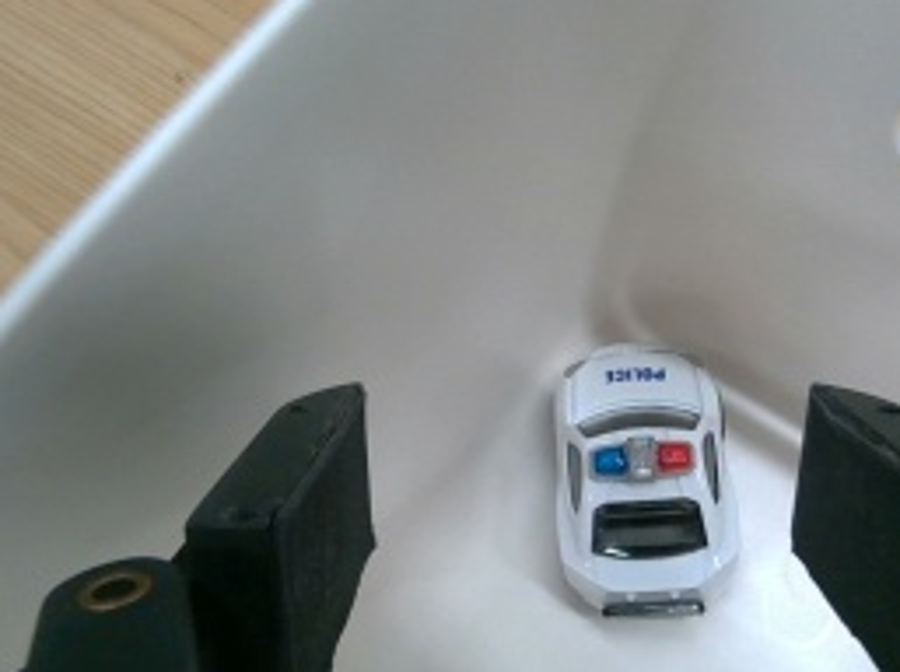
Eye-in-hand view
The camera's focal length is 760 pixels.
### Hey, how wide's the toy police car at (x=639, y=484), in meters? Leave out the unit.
0.037

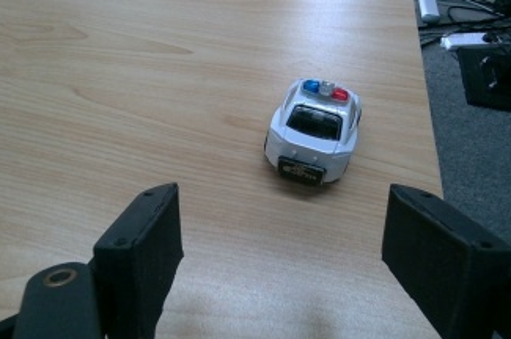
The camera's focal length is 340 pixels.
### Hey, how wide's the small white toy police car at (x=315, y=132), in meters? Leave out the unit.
0.039

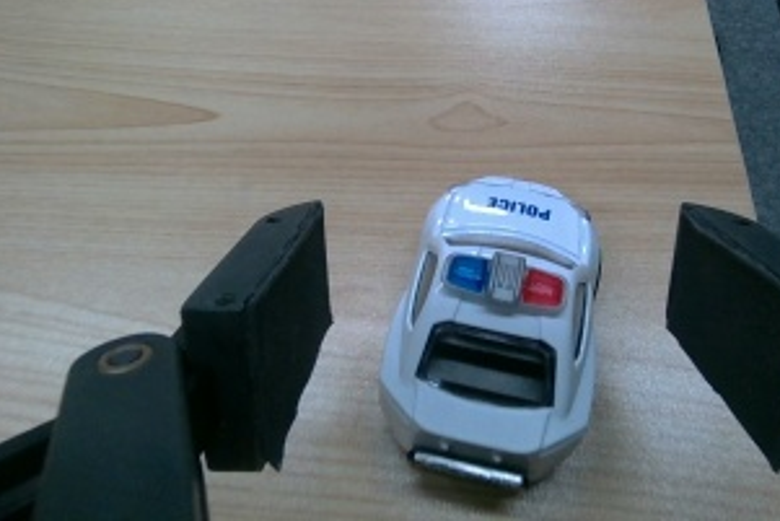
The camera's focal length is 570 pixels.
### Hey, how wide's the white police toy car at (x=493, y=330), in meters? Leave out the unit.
0.039

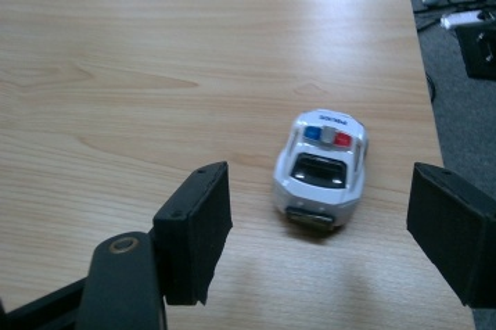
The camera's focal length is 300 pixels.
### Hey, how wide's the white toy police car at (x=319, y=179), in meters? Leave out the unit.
0.040

